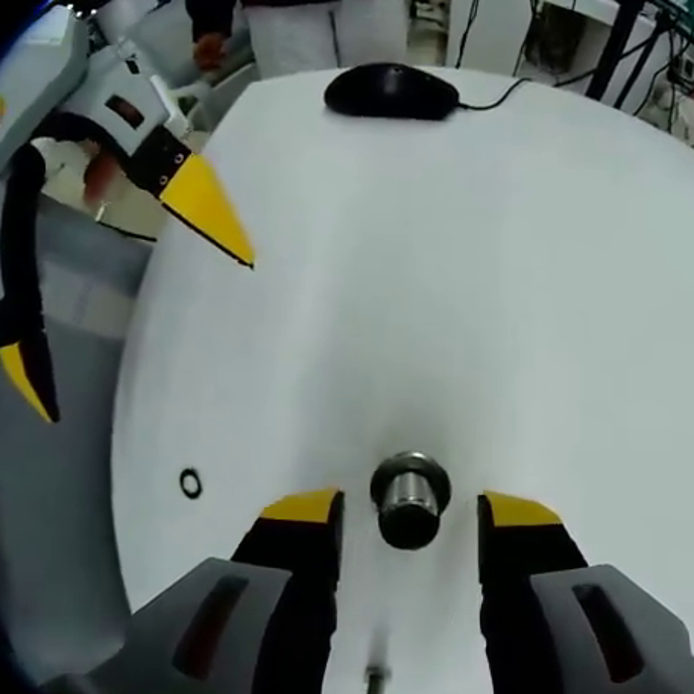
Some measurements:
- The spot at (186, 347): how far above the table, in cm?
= 0.0
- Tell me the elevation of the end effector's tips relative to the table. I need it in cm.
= 2.8
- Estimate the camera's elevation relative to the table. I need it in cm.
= 16.4
